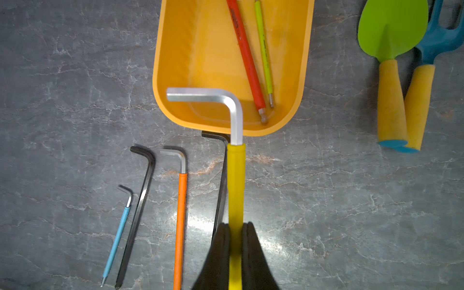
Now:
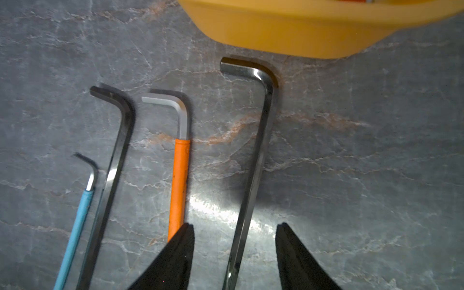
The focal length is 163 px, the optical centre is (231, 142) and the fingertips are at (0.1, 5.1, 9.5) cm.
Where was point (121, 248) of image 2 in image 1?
[147, 242]
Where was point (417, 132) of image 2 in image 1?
[303, 162]
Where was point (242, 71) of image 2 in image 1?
[213, 136]
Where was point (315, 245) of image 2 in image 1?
[259, 228]
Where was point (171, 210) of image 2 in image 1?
[178, 214]
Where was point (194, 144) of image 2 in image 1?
[190, 175]
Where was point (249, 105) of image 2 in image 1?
[218, 152]
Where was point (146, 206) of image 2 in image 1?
[162, 214]
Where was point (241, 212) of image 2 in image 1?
[216, 212]
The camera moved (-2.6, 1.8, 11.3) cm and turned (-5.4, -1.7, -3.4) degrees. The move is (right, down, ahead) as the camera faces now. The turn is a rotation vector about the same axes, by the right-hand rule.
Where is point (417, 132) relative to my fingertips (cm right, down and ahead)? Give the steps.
In image 1: (303, 162)
Lens distortion: small
With the camera's turn undone = (303, 162) rotated by (5.4, 1.7, 3.4) degrees = (307, 151)
Disparity in x = 307 − 417 = -110 px
Pixels from centre = 307 − 231 = 76 px
Depth = (focal length × move right − pixels from centre × move ahead) / disparity = (163 × (-2.6) − 76 × 11.3) / (-110) = (-423.8 − 858.8) / (-110) = -1282.6 / (-110) = 11.7 cm
Right of the camera = (x − centre x) × depth / focal length = (417 − 231) × 11.7 / 163 = 13.4 cm
Down from the camera = (y − centre y) × depth / focal length = (132 − 142) × 11.7 / 163 = -0.7 cm
From the fingertips = (right, down, depth) − fingertips = (13.4, -0.7, 11.7) − (0.1, 5.1, 9.5) = (13.3, -5.8, 2.2) cm
Between the fingers? no
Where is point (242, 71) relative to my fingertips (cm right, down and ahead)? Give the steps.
In image 1: (213, 136)
Lens distortion: small
With the camera's turn undone = (213, 136) rotated by (5.4, 1.7, 3.4) degrees = (219, 120)
Disparity in y = 120 − 71 = 49 px
Pixels from centre = 120 − 142 = -22 px
Depth = (focal length × move down − pixels from centre × move ahead) / disparity = (163 × 1.8 − (-22) × 11.3) / 49 = (293.4 − (-248.6)) / 49 = 542 / 49 = 11.1 cm
Right of the camera ≈ 0.8 cm
Down from the camera ≈ -4.5 cm
From the fingertips = (right, down, depth) − fingertips = (0.8, -4.5, 11.1) − (0.1, 5.1, 9.5) = (0.7, -9.6, 1.6) cm
Between the fingers? no
